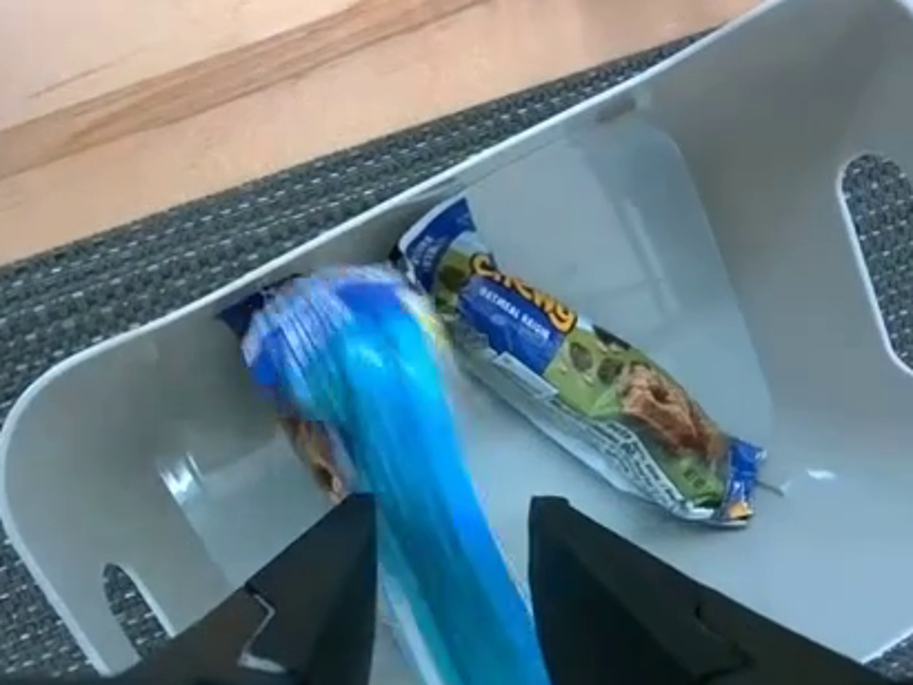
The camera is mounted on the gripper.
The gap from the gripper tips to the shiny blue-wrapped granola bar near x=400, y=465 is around 1 inch.
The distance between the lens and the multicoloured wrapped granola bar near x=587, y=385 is 8 inches.
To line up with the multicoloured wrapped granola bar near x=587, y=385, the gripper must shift right.
